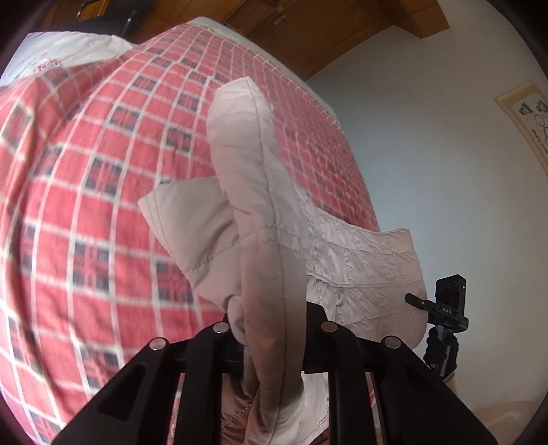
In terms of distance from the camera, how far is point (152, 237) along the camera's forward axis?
0.669 feet

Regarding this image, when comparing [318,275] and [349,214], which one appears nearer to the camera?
[318,275]

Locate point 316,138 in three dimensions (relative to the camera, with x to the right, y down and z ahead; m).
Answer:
(0.148, -0.329, 0.671)

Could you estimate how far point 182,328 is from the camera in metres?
0.19

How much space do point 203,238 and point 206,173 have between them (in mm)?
193

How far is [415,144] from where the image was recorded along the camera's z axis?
1.15m

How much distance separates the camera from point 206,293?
118mm

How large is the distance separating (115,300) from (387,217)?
4.786 feet

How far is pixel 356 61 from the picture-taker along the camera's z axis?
165.5 cm

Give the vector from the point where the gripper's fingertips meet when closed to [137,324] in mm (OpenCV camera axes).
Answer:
(-133, 55, 28)

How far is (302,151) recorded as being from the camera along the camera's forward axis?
21.25 inches

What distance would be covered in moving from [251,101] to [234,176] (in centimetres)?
5.8

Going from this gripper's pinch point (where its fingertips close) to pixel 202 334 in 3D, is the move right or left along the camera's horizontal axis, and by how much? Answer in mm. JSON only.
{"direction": "left", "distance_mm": 28}

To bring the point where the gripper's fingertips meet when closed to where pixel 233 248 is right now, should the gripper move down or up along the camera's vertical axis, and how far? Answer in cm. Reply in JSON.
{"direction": "up", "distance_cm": 2.5}

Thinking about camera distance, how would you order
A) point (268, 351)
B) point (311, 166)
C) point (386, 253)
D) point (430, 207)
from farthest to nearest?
point (430, 207), point (311, 166), point (386, 253), point (268, 351)

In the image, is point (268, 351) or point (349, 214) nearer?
point (268, 351)

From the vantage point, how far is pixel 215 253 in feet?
0.41

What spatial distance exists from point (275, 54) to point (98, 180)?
2.66m

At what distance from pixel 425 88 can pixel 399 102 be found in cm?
29.4

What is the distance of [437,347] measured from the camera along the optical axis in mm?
289

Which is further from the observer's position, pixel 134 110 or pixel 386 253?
pixel 386 253

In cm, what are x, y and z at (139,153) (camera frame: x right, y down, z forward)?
(-17.5, -10.3, 21.8)

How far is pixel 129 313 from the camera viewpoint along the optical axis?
158 mm

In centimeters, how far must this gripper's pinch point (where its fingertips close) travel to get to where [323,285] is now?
13.4

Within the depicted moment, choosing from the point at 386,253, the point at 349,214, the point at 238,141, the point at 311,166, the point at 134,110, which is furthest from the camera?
the point at 349,214

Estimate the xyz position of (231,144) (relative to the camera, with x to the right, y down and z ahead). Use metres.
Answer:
(-0.021, -0.043, 0.096)

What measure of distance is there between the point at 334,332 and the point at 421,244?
1.33 meters
